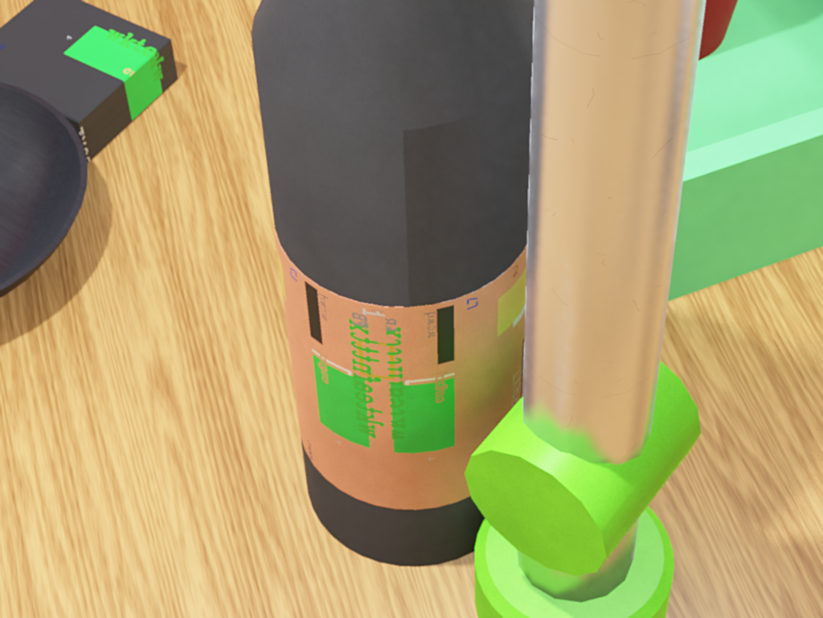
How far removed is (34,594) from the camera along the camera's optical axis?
2.121ft

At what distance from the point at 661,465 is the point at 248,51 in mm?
386

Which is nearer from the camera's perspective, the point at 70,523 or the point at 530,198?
the point at 530,198

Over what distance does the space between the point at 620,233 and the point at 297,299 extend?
14.2cm

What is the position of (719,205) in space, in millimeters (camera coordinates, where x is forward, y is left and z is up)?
(700, -129, 43)

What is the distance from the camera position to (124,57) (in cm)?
80.7

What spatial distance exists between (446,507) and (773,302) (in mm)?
198

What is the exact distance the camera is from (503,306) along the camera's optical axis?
0.55 m

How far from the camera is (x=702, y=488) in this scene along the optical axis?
0.67 m

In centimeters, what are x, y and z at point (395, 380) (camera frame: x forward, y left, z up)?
(56.1, 0.6, -2.4)

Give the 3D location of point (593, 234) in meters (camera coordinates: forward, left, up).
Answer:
(0.455, -0.049, 0.020)

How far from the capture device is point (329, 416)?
594 millimetres

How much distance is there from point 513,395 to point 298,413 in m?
0.08

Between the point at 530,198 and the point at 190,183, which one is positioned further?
the point at 190,183

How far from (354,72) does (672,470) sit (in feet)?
0.60

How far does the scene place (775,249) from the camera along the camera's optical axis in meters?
0.74

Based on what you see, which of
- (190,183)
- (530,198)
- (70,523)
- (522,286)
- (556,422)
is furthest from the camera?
(190,183)

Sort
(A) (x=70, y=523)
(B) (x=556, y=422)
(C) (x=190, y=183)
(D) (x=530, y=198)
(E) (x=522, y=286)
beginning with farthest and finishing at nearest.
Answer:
(C) (x=190, y=183) → (A) (x=70, y=523) → (E) (x=522, y=286) → (B) (x=556, y=422) → (D) (x=530, y=198)

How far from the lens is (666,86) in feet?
1.37

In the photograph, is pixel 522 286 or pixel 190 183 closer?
pixel 522 286

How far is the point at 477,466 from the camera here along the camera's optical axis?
0.55 metres

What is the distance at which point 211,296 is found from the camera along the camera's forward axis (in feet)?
2.44
